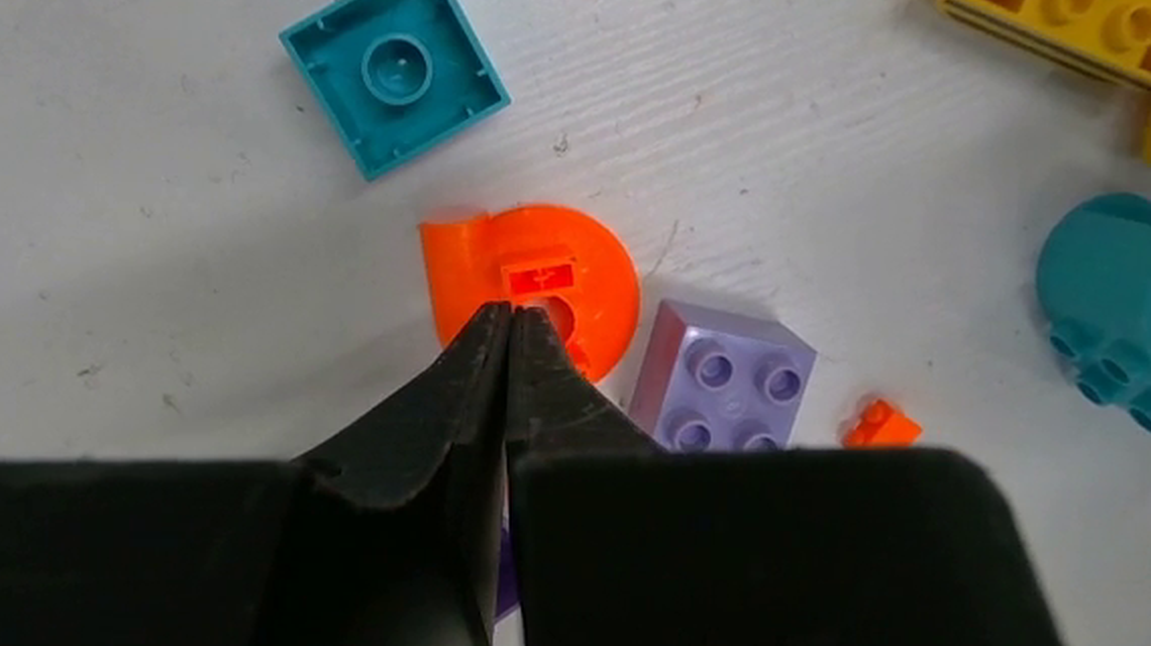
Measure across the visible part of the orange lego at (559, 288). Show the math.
Actual size ≈ 5.0 cm
Endpoints: (425, 254), (638, 309)
Size in the image = √((638 − 425)² + (309 − 254)²) = 220 px
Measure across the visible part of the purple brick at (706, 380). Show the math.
Actual size ≈ 3.4 cm
Endpoints: (645, 362), (795, 407)
Size in the image = √((795 − 645)² + (407 − 362)²) = 157 px
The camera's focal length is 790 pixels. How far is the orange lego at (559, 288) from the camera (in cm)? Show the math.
Distance = focal length × actual size ÷ size in the image = 790 × 5.0 ÷ 220 = 18.0 cm
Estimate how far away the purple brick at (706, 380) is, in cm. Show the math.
Distance = focal length × actual size ÷ size in the image = 790 × 3.4 ÷ 157 = 17.1 cm
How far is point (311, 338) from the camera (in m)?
0.18
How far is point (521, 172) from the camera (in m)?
0.17
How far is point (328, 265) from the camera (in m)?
0.17
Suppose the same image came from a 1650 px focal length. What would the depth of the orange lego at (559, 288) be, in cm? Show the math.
Distance = focal length × actual size ÷ size in the image = 1650 × 5.0 ÷ 220 = 37.5 cm
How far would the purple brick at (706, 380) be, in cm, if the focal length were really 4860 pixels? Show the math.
Distance = focal length × actual size ÷ size in the image = 4860 × 3.4 ÷ 157 = 105.2 cm
